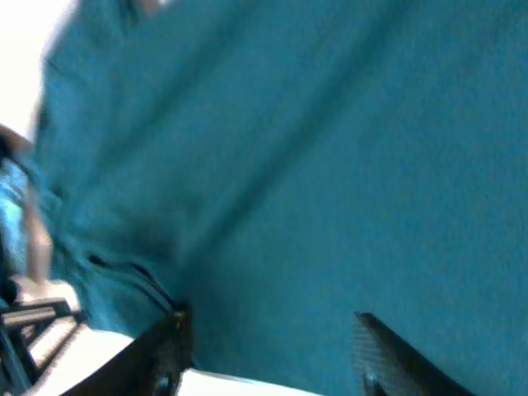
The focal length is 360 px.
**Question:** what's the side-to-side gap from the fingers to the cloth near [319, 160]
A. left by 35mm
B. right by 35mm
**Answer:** B

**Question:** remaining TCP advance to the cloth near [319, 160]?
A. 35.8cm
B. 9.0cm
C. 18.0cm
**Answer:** C

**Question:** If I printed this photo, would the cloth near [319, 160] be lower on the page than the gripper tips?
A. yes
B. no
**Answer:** B

